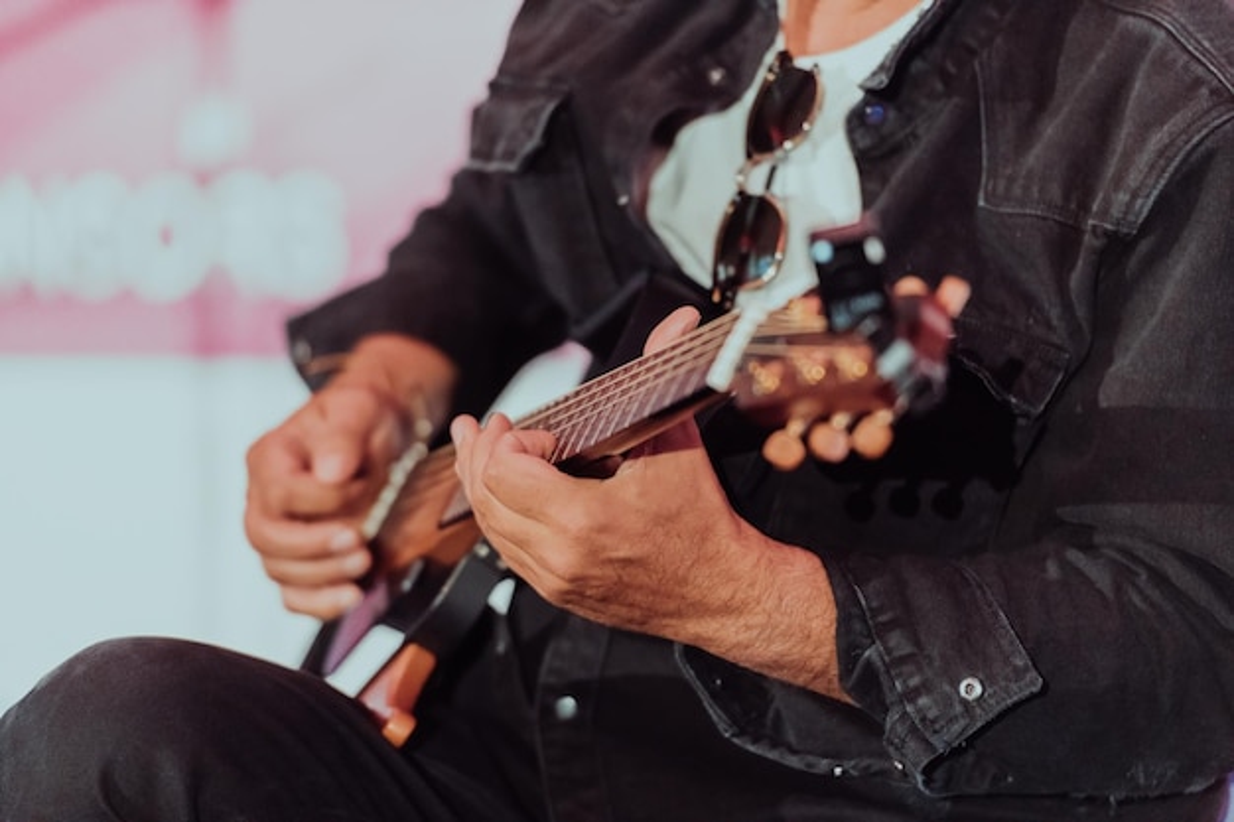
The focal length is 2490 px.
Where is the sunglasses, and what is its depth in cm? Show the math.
Position in the image: (761, 209)
Edges: (728, 308), (791, 56)
Size in the image = √((791 − 728)² + (308 − 56)²) = 260 px
Physical size ≈ 13.9 cm
Distance = focal length × physical size ÷ size in the image = 2490 × 13.9 ÷ 260 = 133.1 cm
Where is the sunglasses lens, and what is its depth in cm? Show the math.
Position in the image: (750, 243)
Edges: (732, 290), (763, 198)
Size in the image = √((763 − 732)² + (290 − 198)²) = 97 px
Physical size ≈ 5.2 cm
Distance = focal length × physical size ÷ size in the image = 2490 × 5.2 ÷ 97 = 133.5 cm
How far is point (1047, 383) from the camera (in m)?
1.231
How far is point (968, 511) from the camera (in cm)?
127.7
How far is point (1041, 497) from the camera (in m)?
1.254
